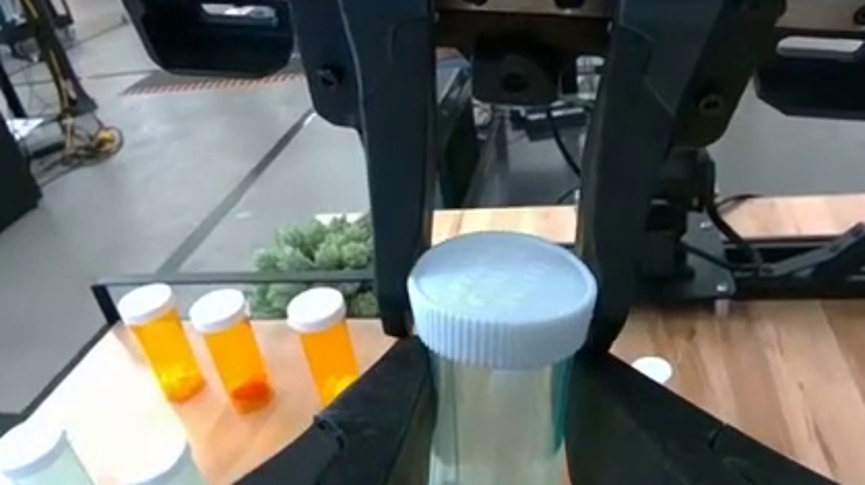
**Question:** Is the white ribbed cap at pixel <504, 289> narrow enough to fit in a gripper that opens to 50mm? Return a boolean.
**Answer:** True

**Question:** Keeping the camera still, which direction would the bottle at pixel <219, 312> have to move to be centred left-to-right in the image? Answer left or right.
**Answer:** right

**Question:** With the bottle as the goal, is the required motion of the white ribbed cap at pixel <504, 289> to the left or to the right in the image?
**Answer:** left

**Question:** depth check: moving the bottle to the white ribbed cap at pixel <504, 289>, does it go closer to the camera or farther from it?
**Answer:** closer

